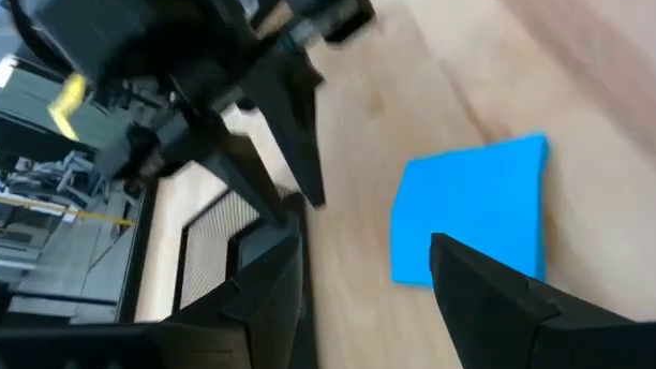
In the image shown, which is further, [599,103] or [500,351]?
[599,103]

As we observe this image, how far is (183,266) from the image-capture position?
29.0cm

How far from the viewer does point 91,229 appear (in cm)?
496.5

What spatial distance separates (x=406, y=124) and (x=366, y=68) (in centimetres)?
8.2

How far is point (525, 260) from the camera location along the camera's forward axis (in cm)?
13.9

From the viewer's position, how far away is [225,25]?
177mm

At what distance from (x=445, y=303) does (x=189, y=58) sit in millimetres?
169

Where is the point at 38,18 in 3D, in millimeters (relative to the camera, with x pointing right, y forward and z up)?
(-110, 131, 63)

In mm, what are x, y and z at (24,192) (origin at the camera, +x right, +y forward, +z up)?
(-3182, 3614, -84)

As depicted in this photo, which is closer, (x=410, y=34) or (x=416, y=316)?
(x=416, y=316)

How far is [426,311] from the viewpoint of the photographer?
176 millimetres

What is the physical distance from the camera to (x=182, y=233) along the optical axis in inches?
12.03

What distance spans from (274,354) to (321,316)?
6.28 inches

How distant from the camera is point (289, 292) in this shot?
8.7cm

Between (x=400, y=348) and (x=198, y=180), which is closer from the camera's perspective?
(x=400, y=348)

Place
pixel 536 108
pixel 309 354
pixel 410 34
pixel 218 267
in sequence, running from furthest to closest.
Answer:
pixel 218 267, pixel 410 34, pixel 309 354, pixel 536 108

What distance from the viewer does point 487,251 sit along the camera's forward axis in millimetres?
153

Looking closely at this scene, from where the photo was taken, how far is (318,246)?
0.25m

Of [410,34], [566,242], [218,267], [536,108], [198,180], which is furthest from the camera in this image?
[198,180]

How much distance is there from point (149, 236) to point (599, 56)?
22.87 inches

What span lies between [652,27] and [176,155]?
23.5 centimetres

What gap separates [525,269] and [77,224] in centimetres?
661.4

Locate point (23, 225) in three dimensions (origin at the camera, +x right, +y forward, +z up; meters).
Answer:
(-4.451, 5.038, -0.602)
